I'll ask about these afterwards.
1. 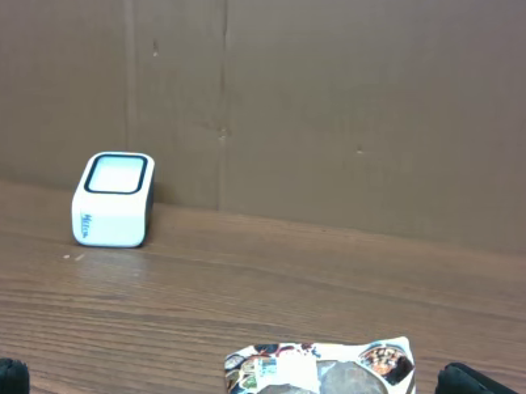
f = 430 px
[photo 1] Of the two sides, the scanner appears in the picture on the left.
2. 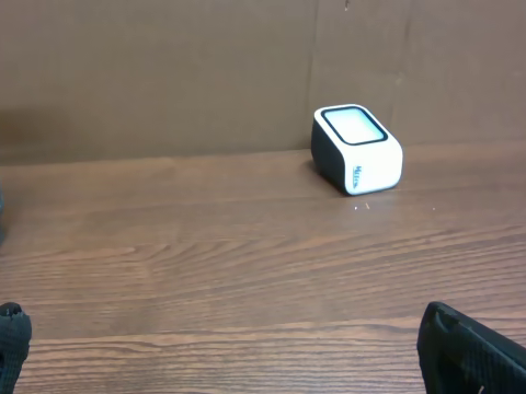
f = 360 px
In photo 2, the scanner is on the right.
